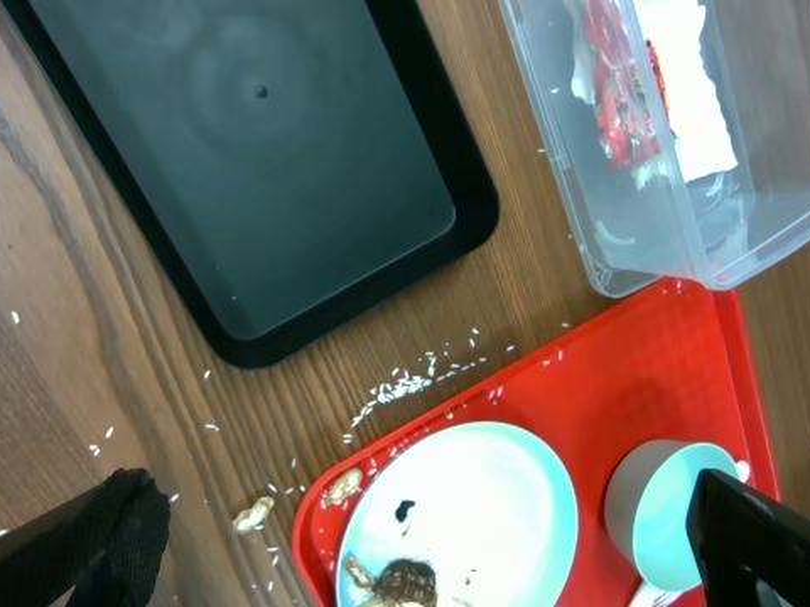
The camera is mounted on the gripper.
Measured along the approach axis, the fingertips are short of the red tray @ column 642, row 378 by 12.1 inches.
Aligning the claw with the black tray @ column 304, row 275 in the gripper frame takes 2.9 inches to the left and 2.3 inches down.
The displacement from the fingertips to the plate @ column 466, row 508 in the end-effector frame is 1.1 inches to the right, 8.9 inches down and 8.3 inches forward.
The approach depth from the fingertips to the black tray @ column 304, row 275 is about 9.3 inches.
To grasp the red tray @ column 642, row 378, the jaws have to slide right.
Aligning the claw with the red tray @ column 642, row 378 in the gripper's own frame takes 7.0 inches to the right and 7.1 inches down.
